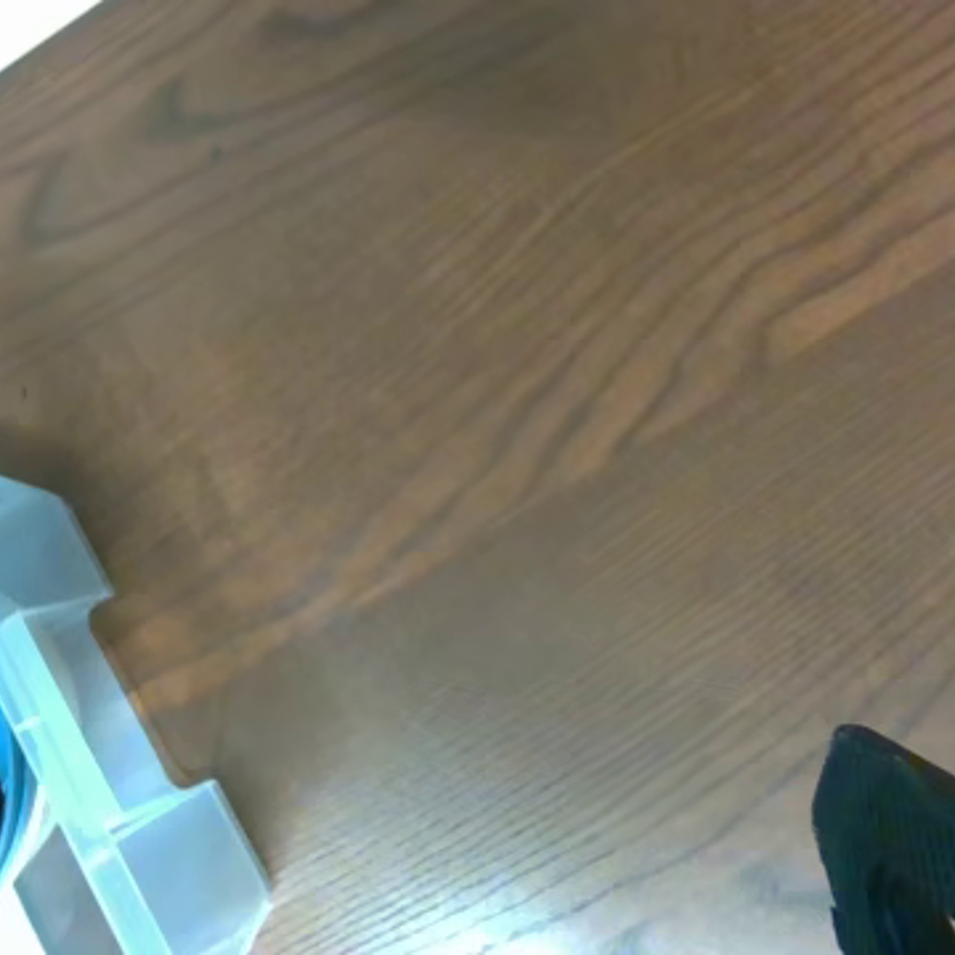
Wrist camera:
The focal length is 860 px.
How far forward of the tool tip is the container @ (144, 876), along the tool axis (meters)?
roughly 0.146 m
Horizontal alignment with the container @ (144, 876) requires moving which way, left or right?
left
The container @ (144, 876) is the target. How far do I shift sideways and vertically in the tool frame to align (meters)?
left: 0.089 m, then down: 0.186 m
